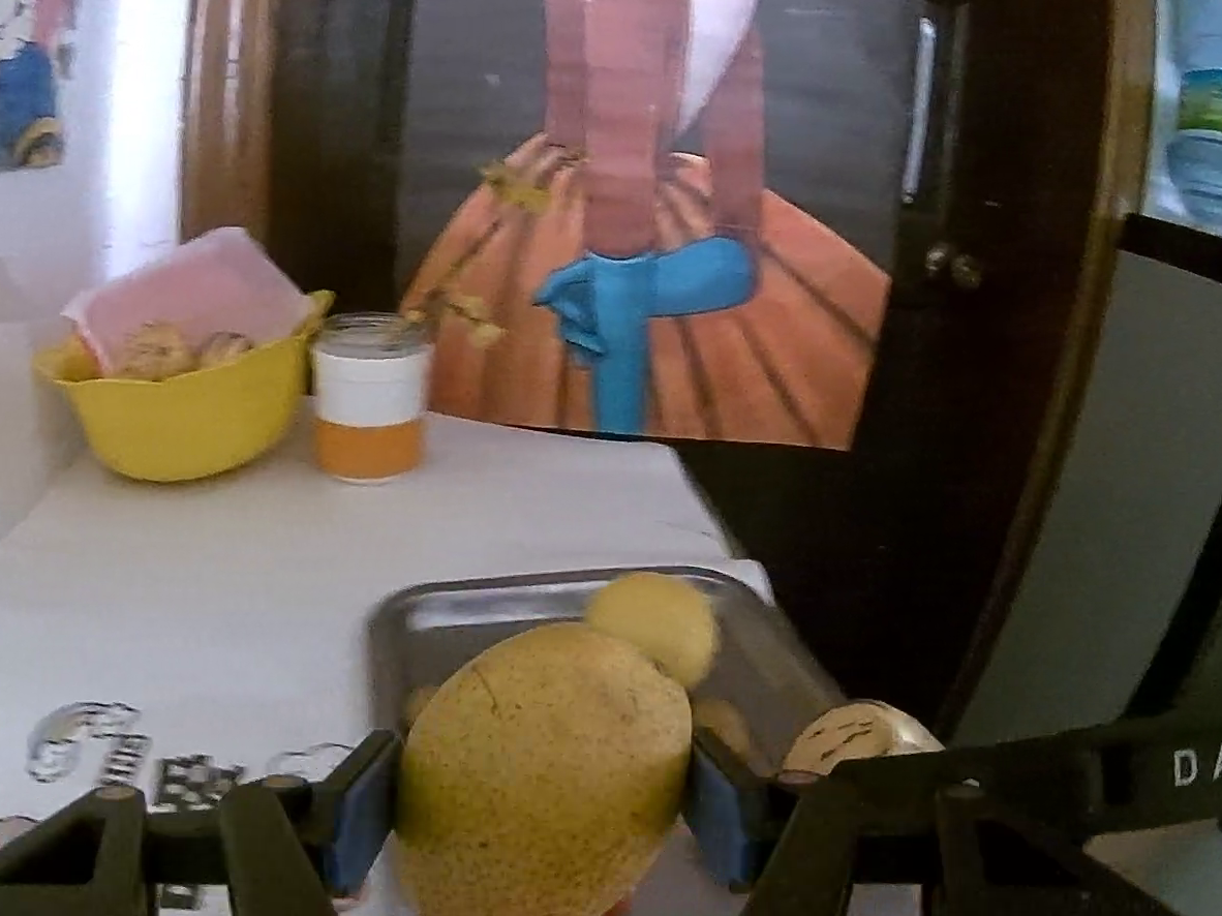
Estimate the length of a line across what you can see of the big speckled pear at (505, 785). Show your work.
Actual size ≈ 4.9 cm
Edges: (400, 778), (681, 799)
Apparent size = sqrt((681 - 400)^2 + (799 - 778)^2) = 282 px
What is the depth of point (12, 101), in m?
0.343
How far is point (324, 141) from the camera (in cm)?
71.3
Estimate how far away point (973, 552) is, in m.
0.872
